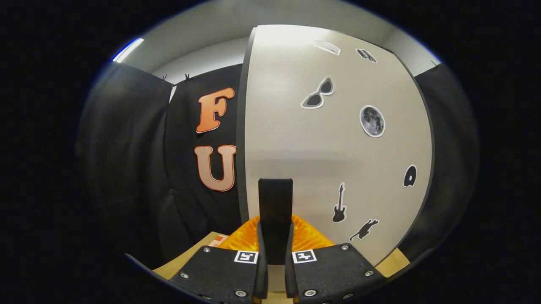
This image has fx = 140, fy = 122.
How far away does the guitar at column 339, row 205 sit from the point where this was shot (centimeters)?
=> roughly 15.5 centimeters
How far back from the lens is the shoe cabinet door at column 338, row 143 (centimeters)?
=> roughly 15.2 centimeters
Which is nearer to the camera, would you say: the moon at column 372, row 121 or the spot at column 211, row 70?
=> the moon at column 372, row 121
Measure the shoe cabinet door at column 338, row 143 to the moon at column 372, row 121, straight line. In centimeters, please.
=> roughly 6.5 centimeters
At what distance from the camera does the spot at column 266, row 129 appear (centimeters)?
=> roughly 16.2 centimeters
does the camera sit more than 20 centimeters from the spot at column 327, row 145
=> no
